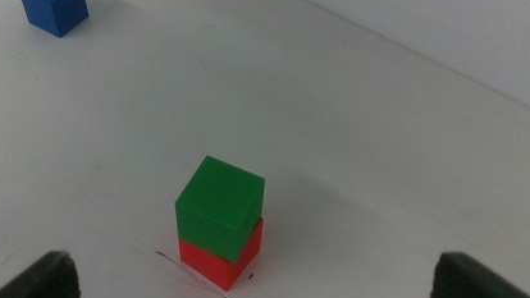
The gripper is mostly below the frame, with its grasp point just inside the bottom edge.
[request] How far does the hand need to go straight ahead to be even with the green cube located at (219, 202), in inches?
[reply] About 10.7 in.
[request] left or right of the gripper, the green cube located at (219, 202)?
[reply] Left.
